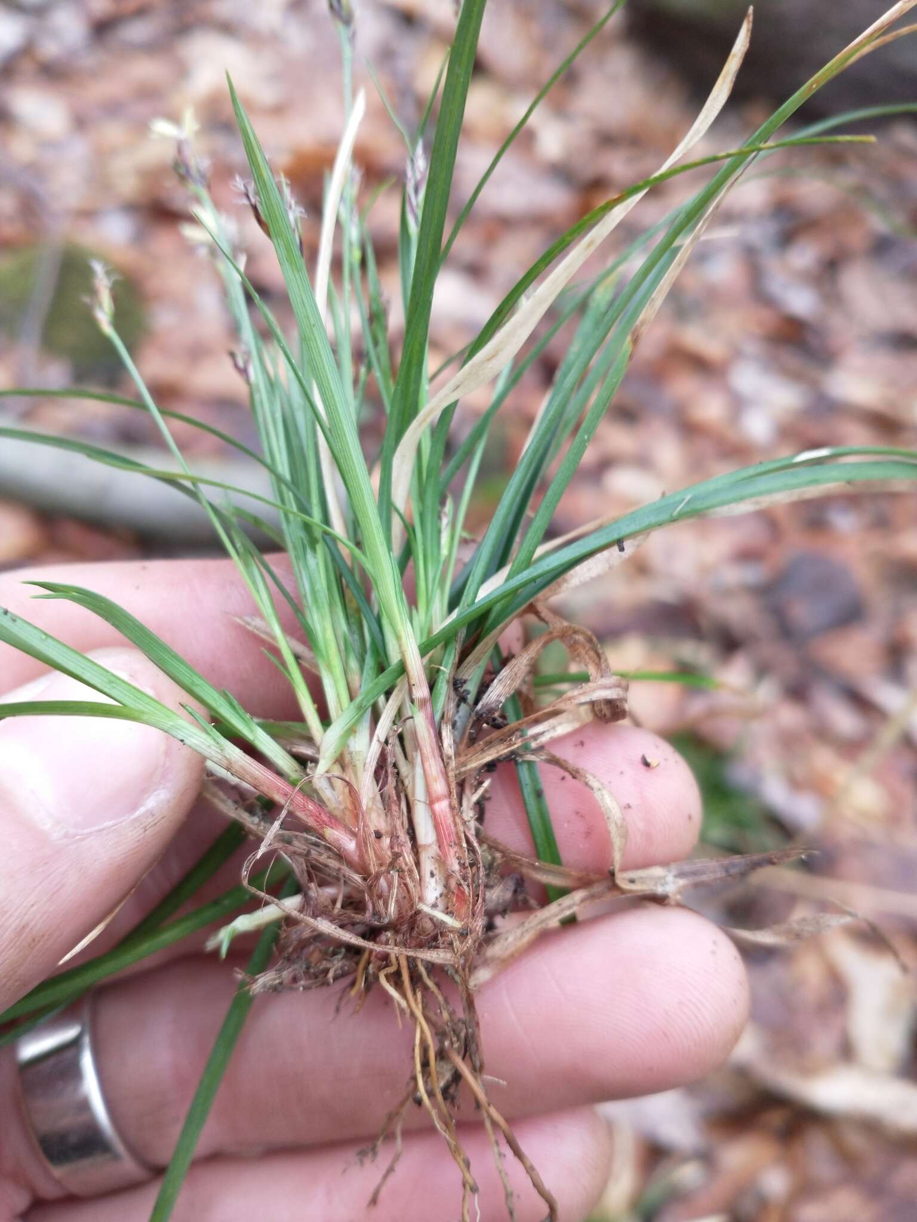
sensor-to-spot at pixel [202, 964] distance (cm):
13
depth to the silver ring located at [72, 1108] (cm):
13
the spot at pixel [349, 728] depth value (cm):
10
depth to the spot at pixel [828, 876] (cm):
17
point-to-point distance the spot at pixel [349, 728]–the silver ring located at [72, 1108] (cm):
6
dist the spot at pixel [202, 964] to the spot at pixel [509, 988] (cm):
4
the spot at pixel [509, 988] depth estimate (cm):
12
